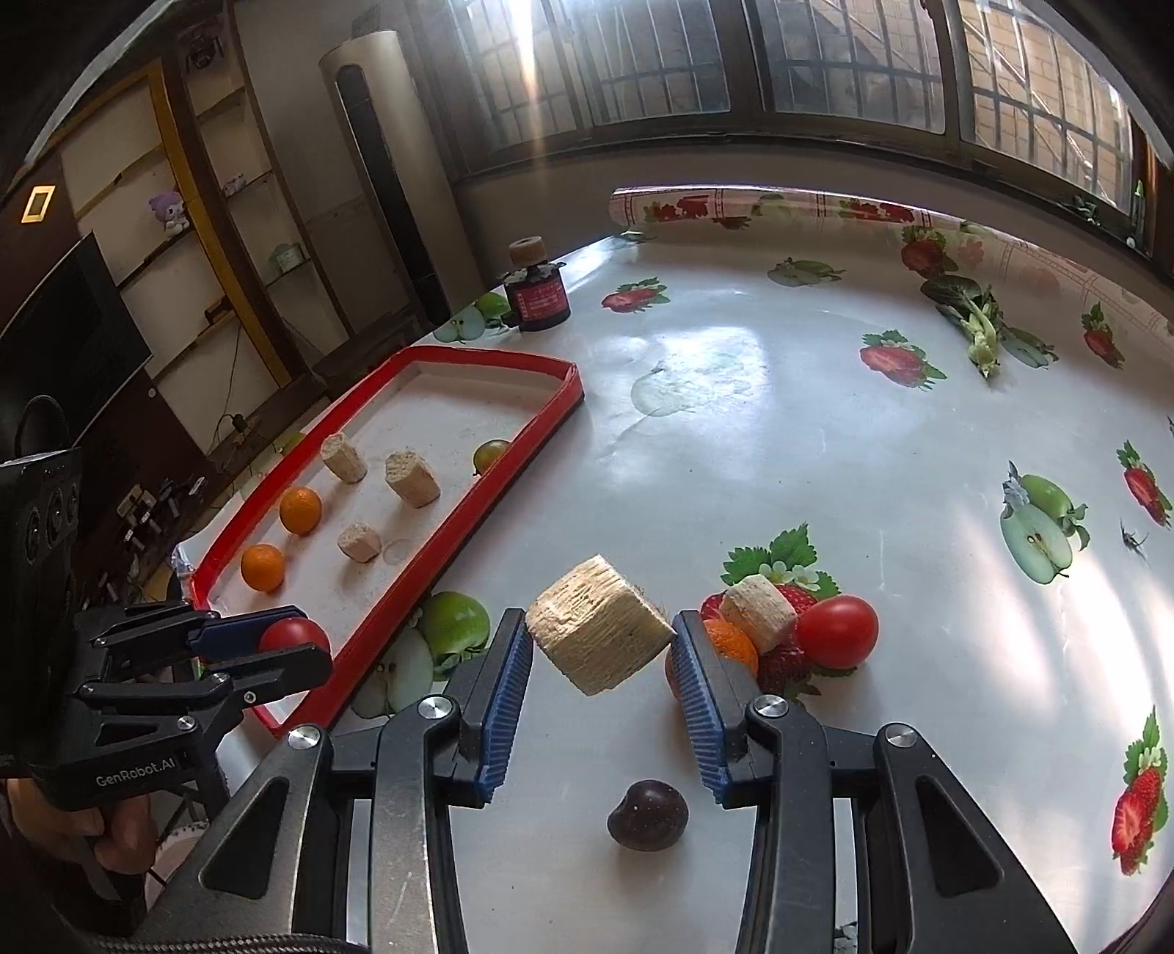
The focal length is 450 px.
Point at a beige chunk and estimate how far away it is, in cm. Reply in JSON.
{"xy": [593, 624], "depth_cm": 10.6}
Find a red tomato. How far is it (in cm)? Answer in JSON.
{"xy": [837, 630], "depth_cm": 15.4}
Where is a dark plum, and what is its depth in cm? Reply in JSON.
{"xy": [650, 820], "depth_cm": 12.6}
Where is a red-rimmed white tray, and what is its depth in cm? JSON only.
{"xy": [438, 402], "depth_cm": 36.2}
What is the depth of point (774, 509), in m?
0.23
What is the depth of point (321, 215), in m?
1.40
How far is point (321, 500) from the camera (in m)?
0.31
